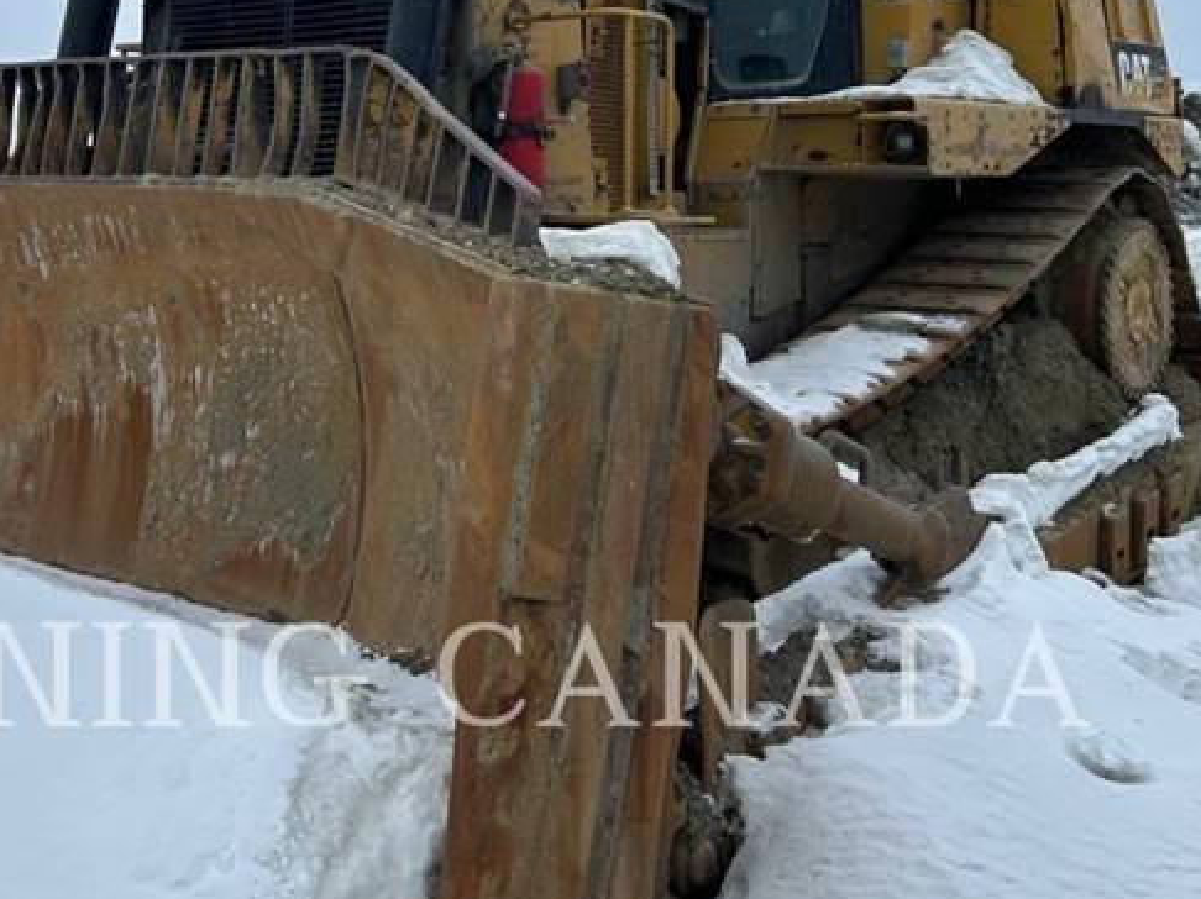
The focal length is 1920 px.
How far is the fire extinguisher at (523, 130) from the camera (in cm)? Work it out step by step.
Opposite edges: (527, 60), (520, 175)
Physical size ≈ 34.8 cm
Apparent size = √((527 − 520)² + (175 − 60)²) = 115 px
Depth = focal length × physical size / apparent size = 1920 × 34.8 / 115 = 581.0 cm
